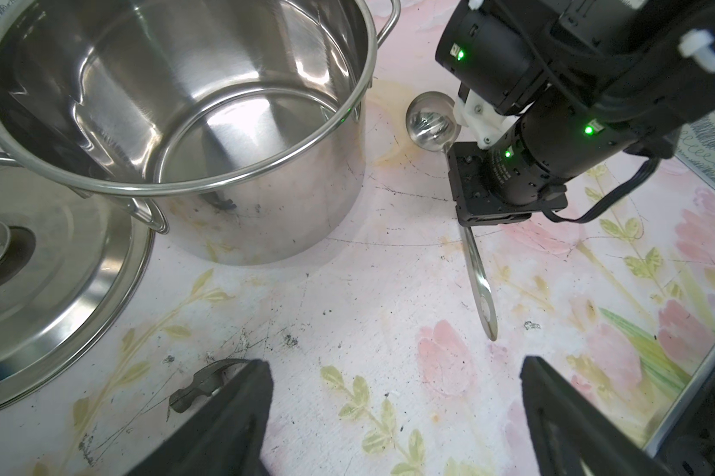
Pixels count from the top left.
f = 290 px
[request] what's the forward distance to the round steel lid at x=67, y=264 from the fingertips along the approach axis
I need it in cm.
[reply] Still 17.2 centimeters.
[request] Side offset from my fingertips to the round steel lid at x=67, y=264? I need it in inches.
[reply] 12.7 inches to the left or so.
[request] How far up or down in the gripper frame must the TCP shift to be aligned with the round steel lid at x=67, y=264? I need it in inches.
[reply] The gripper should go 3.4 inches down.
